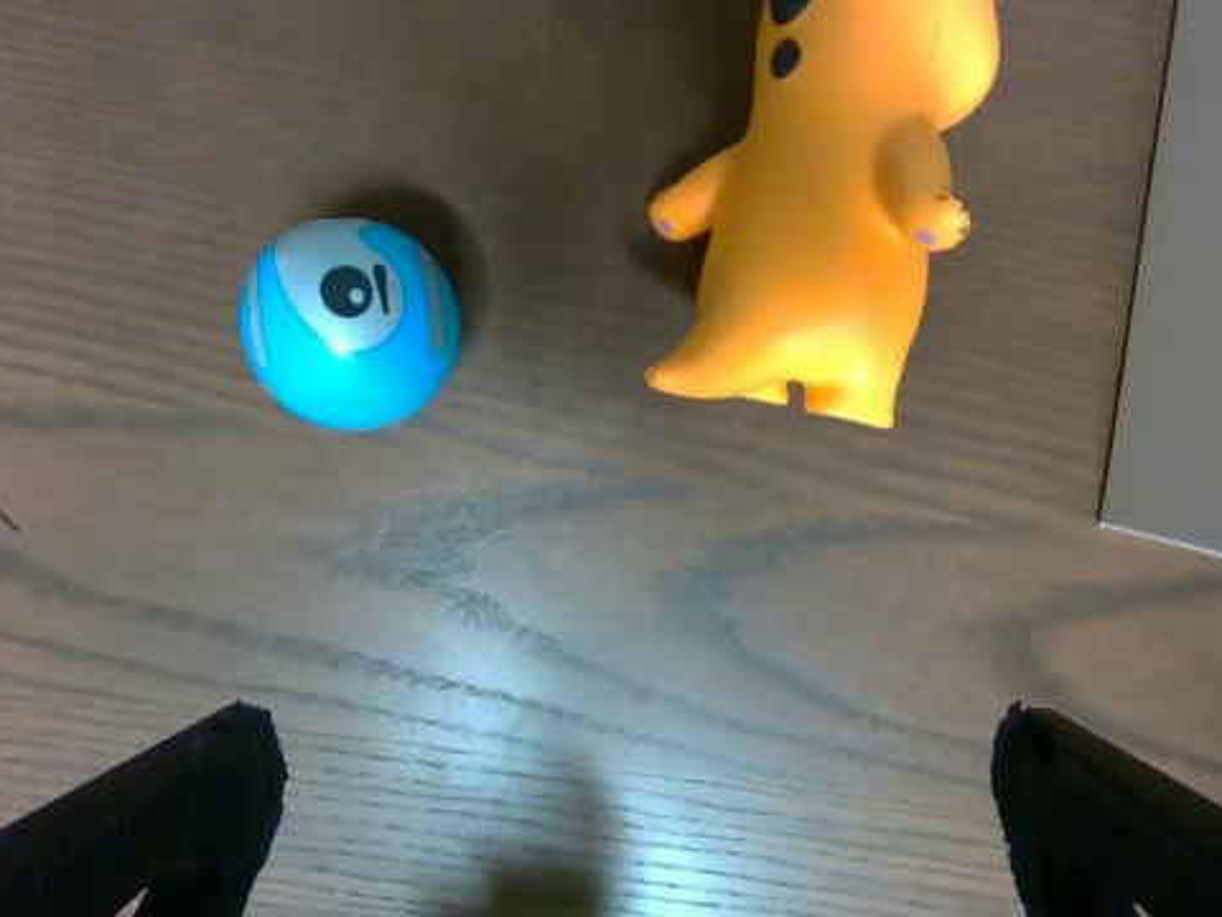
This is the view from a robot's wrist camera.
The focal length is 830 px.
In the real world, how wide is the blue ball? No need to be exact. Around 6 centimeters.
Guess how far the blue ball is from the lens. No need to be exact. Around 21 centimeters.
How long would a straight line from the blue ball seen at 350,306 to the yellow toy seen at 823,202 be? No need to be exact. Around 12 centimeters.
